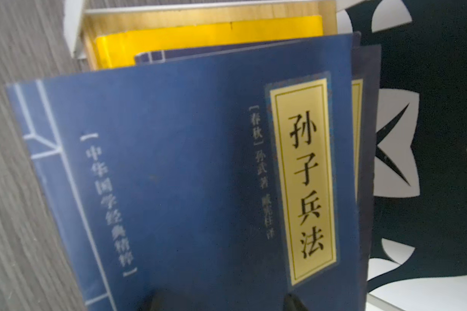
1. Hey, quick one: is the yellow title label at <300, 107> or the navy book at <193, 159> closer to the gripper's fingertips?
the navy book
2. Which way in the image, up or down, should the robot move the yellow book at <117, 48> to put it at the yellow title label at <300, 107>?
down
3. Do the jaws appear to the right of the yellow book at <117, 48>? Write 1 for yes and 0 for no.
1
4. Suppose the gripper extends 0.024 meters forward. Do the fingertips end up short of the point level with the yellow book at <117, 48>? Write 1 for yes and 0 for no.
1
